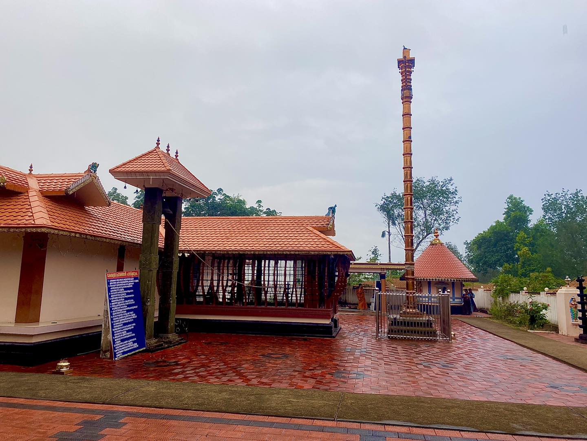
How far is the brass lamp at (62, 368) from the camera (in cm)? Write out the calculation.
Edge pixels: (52, 371), (72, 371)
True size ≈ 33.0 cm
Size in the image = 72 - 52 = 20 px
Focal length ≈ 380 px
Distance = focal length · true size / size in the image = 380 · 33.0 / 20 = 627.0 cm
